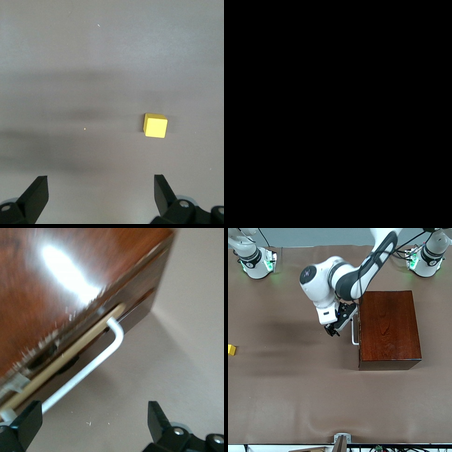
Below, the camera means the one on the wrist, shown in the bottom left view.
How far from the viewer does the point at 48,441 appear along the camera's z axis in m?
0.335

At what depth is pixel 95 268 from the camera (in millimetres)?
161

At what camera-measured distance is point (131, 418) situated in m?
0.331

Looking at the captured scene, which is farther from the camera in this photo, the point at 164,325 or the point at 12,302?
the point at 164,325

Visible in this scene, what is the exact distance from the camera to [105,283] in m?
0.158

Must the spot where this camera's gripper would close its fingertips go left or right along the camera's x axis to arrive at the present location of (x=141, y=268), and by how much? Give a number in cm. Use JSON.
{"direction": "right", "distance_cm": 4.3}

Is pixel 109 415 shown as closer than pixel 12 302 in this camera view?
No

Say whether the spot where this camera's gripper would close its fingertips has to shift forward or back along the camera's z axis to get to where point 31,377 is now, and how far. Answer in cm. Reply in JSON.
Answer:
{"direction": "forward", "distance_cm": 2.0}

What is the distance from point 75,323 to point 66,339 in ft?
0.075

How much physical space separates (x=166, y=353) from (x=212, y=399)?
11.2 cm

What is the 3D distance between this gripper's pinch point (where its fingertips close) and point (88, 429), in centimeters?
20.1

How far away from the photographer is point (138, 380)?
34.3 cm

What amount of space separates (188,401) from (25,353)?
0.293 meters

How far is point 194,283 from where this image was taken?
0.370 meters

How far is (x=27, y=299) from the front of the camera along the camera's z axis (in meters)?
0.161

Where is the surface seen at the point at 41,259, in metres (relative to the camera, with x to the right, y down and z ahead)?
(-0.067, -0.076, 0.168)

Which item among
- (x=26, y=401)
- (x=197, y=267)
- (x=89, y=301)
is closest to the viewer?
(x=89, y=301)

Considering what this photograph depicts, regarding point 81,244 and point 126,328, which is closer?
point 81,244

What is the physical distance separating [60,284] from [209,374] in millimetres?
305

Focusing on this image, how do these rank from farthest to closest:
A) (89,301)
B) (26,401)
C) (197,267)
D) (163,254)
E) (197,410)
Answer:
(197,267) > (197,410) > (26,401) > (163,254) > (89,301)

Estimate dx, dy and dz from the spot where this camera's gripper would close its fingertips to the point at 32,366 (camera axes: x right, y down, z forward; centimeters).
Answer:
(-5.9, -3.9, 0.3)

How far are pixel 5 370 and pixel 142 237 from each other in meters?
0.167

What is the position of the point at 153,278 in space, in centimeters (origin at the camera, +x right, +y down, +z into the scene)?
(4.9, -7.3, 21.6)

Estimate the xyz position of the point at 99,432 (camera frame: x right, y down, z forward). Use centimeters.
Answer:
(-2.3, 17.1, 33.0)

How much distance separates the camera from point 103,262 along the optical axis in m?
0.161

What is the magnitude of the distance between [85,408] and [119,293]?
0.248m

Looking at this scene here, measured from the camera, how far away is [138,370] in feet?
1.137
